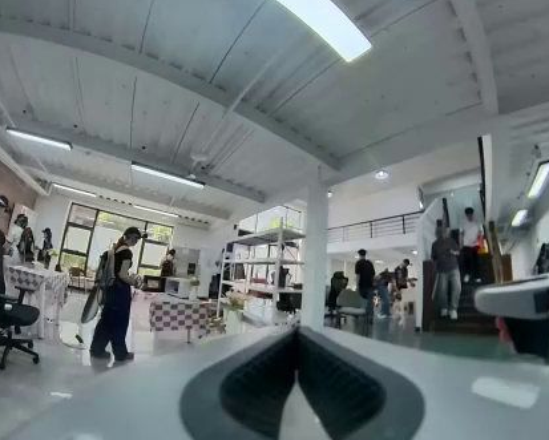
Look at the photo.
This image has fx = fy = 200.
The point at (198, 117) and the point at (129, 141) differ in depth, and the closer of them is the point at (198, 117).
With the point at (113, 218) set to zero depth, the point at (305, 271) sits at -1.88 meters.
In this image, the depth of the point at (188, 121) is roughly 2.30 meters.
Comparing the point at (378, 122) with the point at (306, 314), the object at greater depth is the point at (306, 314).
